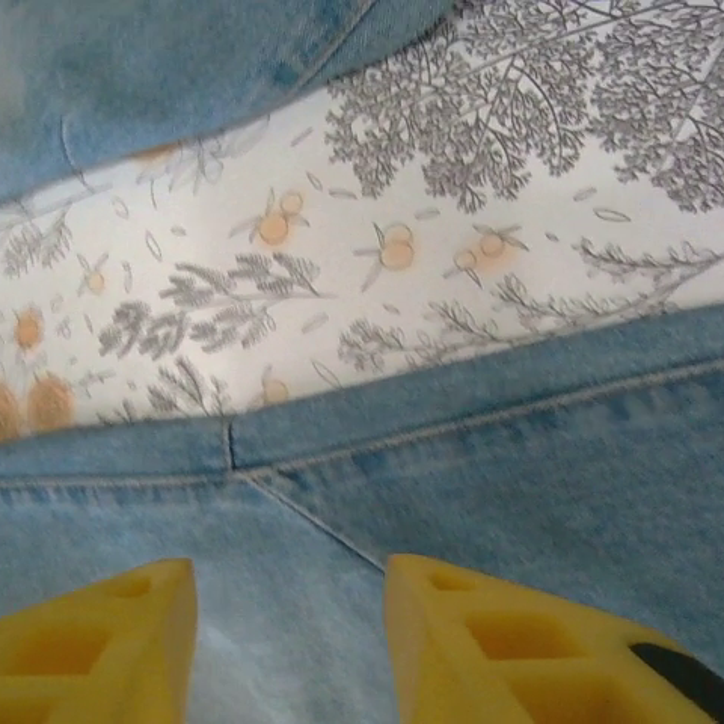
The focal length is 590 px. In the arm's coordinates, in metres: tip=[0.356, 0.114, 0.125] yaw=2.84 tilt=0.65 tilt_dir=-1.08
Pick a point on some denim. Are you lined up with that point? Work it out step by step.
Denim: at (294, 528)
Spot straight below the gripper: (448, 469)
Offset right in the image ~ -0.056 m
Offset up in the image ~ -0.026 m
Image right, in the arm's axes = (cos(yaw), sin(yaw)) = (cos(2.84), sin(2.84)) = (-0.955, 0.297)
Image up, in the arm's axes = (-sin(yaw), cos(yaw)) = (-0.297, -0.955)
Move = offset right * image right + offset up * image up = -0.056 * (-0.955, 0.297) + (-0.026) * (-0.297, -0.955) = (0.061, 0.008) m
Target = tip + move = (0.356, 0.114) + (0.061, 0.008) = (0.417, 0.122) m
Distance to move = sqrt(0.061**2 + 0.008**2) = 0.062 m
Lined up (within 0.02 m)? 0.062 >= 0.02, so no
